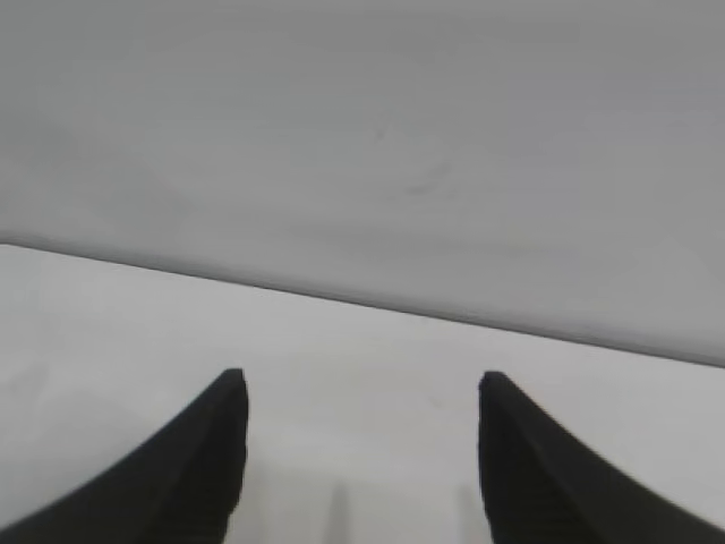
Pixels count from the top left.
Query: Estimate how far from the lens the point at <600, 231> is. A rough figure will do. Answer in a sentence.
Result: The depth of the point at <600, 231> is 0.39 metres.
Query: What's the camera depth reading for the point at <559, 124>? A rough figure will do. Answer in a sentence.
Result: From the viewpoint of this photo, the point at <559, 124> is 0.34 metres away.
Query: From this vantage point, how far off is the point at <214, 74>? A rough figure will do. Answer in a sentence.
Result: In this image, the depth of the point at <214, 74> is roughly 0.38 metres.
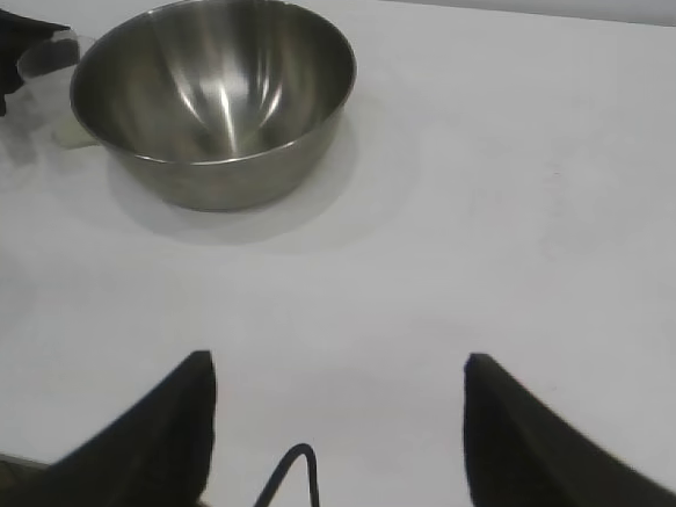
Query: Estimate how far from the lens the point at <277, 36> is. A rough figure will do. Answer in a sentence.
Result: The depth of the point at <277, 36> is 0.51 metres.
Query: What's the camera depth reading for the point at <202, 415>? A rough figure will do. Answer in a sentence.
Result: From the viewpoint of this photo, the point at <202, 415> is 0.11 metres away.
Query: From this vantage point, how far off is the point at <188, 487>? A rough figure will do. Answer in a sentence.
Result: In this image, the depth of the point at <188, 487> is roughly 0.10 metres.
